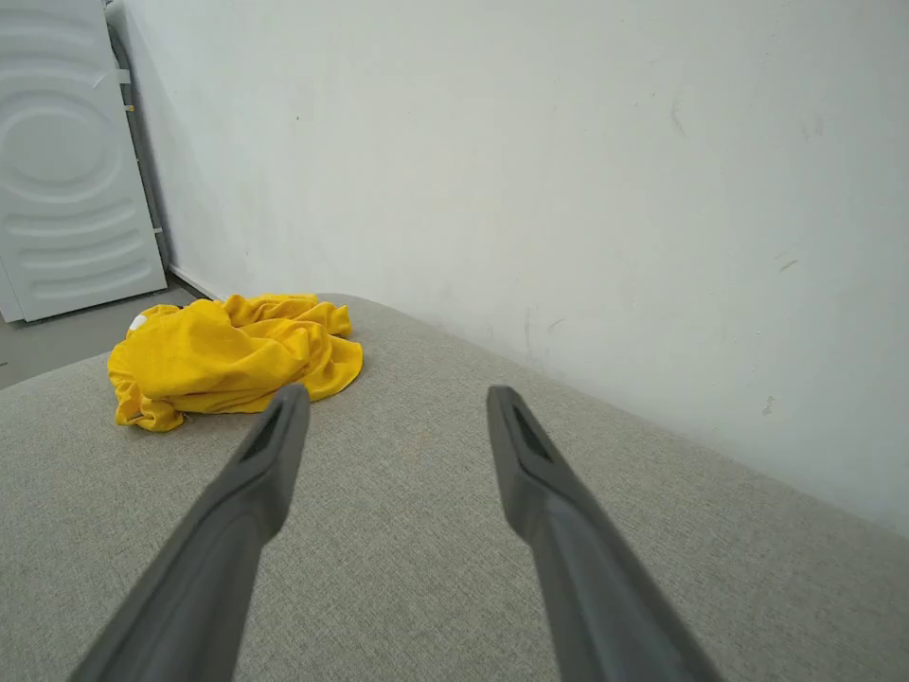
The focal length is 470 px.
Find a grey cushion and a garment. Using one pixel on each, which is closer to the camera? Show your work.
Grey cushion: pixel (38, 495), depth ≈ 30.6 cm
Garment: pixel (210, 353), depth ≈ 34.2 cm
Depths: 30.6 < 34.2
Closer: grey cushion
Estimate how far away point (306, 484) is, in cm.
29.7
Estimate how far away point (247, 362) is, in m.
0.34
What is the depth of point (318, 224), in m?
0.90
